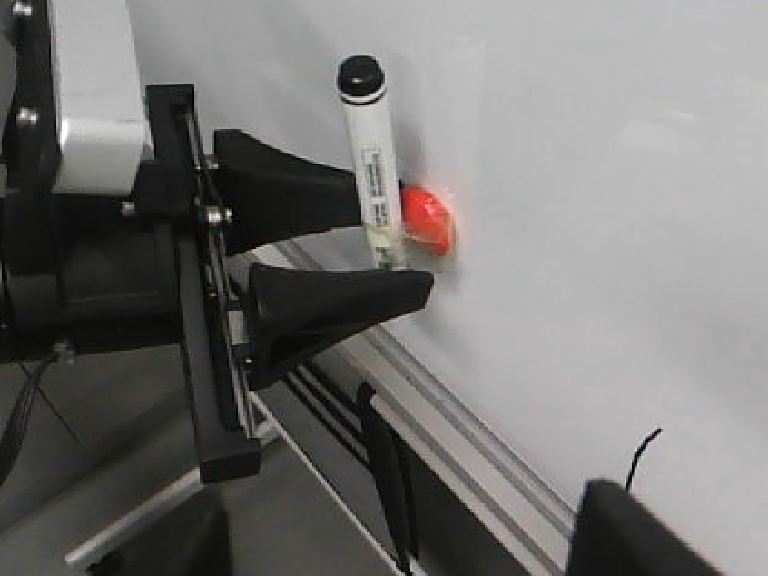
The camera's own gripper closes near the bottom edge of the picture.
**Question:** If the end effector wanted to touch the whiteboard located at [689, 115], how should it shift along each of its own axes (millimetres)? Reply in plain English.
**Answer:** The TCP reaches the whiteboard located at [689, 115] after a tool-frame translation of 66 millimetres to the right, 40 millimetres up and 111 millimetres forward.

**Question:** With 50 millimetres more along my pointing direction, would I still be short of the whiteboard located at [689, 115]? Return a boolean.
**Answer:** true

